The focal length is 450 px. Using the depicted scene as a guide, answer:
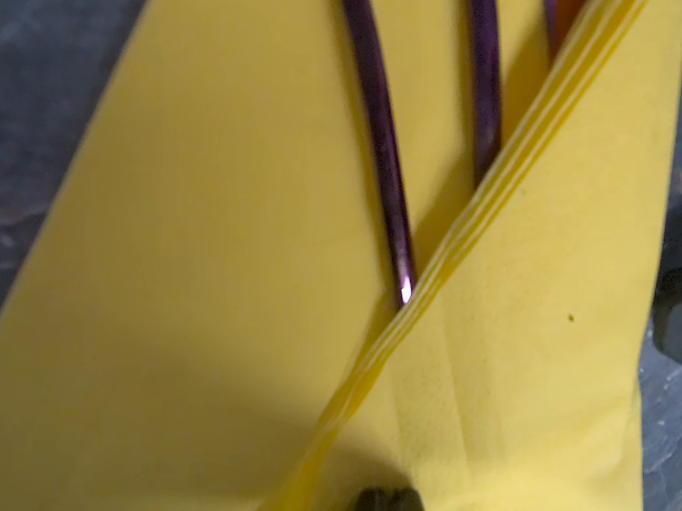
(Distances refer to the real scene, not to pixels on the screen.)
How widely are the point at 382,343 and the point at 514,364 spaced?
29 mm

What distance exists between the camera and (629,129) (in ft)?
0.267

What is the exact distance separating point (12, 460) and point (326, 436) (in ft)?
0.151

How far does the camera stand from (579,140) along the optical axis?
0.079 meters

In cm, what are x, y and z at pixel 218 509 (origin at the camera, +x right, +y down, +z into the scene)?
(-2.1, 4.2, 8.1)

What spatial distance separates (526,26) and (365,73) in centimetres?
2.9

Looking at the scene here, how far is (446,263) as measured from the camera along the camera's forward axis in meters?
0.080

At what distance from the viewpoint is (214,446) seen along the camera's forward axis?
0.078 metres

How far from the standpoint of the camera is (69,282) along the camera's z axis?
0.065m

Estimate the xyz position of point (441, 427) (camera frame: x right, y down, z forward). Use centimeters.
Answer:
(2.0, 3.2, 8.7)

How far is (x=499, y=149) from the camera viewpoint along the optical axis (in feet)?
0.253

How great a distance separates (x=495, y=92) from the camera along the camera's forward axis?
74 millimetres

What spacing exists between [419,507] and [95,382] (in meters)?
0.060

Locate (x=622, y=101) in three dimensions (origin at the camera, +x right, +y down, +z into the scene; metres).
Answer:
(0.053, -0.027, 0.079)

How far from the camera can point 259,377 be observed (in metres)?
0.077

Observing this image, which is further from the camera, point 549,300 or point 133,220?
point 549,300

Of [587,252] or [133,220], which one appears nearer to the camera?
[133,220]

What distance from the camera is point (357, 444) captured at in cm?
8.5

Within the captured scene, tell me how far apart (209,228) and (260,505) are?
49mm

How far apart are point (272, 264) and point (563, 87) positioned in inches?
2.25
